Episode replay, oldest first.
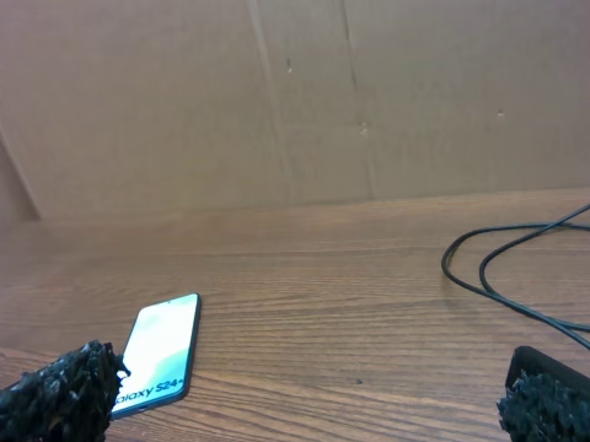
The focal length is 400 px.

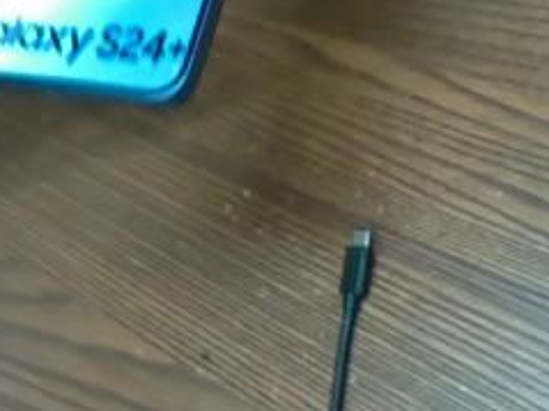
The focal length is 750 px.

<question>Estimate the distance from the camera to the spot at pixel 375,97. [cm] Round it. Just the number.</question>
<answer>33</answer>
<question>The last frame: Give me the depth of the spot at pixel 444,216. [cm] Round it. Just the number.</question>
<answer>30</answer>
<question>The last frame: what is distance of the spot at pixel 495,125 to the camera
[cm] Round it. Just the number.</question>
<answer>30</answer>
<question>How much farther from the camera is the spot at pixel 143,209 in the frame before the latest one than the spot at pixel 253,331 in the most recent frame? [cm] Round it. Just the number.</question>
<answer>55</answer>
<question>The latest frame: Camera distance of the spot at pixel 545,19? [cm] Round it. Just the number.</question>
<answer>31</answer>
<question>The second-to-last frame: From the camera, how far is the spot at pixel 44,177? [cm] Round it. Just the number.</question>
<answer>94</answer>
